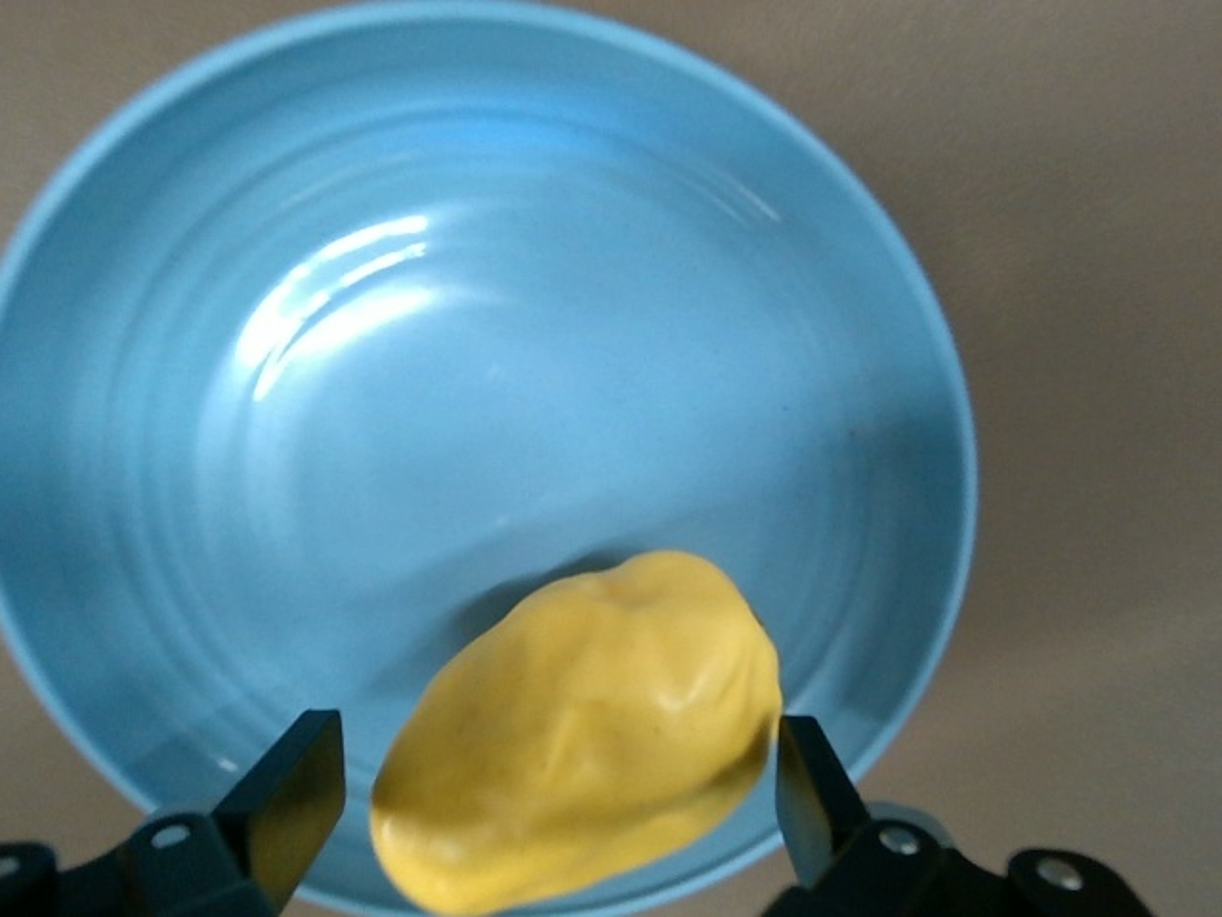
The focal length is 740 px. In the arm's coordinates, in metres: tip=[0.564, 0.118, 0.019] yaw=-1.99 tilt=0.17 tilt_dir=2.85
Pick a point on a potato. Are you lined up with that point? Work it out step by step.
Potato: at (581, 734)
Going straight down, the gripper lands at: (567, 730)
Offset right in the image ≈ 0.004 m
Offset up in the image ≈ 0.019 m
Image right, in the arm's axes = (cos(yaw), sin(yaw)) = (cos(-1.99), sin(-1.99)) = (-0.407, -0.913)
Image up, in the arm's axes = (-sin(yaw), cos(yaw)) = (0.913, -0.407)
Move = offset right × image right + offset up × image up = 0.004 × (-0.407, -0.913) + 0.019 × (0.913, -0.407) = (0.016, -0.011) m
Goal = tip + move = (0.564, 0.118) + (0.016, -0.011) = (0.580, 0.107) m
Distance to move = √(0.016² + (-0.011)²) = 0.019 m
Lined up (within 0.02 m)? 0.019 < 0.02, so yes
